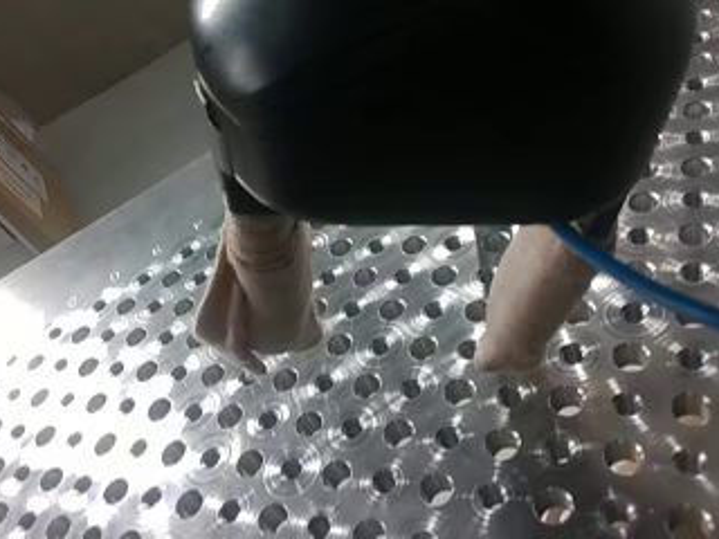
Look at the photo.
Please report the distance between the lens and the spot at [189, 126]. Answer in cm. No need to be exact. About 185 centimetres.
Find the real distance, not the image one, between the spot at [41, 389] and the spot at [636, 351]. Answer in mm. Roughly 203 millimetres.
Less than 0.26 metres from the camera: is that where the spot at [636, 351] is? yes
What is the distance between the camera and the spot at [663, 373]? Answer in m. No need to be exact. That's 0.17 metres.
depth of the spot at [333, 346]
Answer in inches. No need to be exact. 8 inches or so.
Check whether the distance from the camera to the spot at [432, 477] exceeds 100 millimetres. yes
